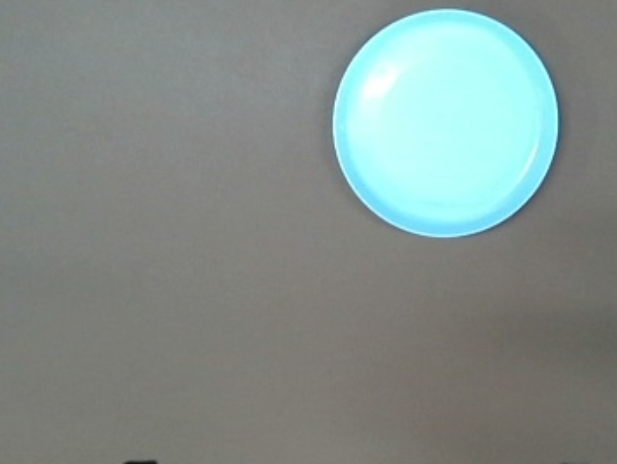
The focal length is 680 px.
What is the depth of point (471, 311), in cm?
59.9
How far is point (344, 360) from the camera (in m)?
0.61
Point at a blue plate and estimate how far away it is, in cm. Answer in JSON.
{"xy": [443, 107], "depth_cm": 56.6}
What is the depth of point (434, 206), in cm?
58.1
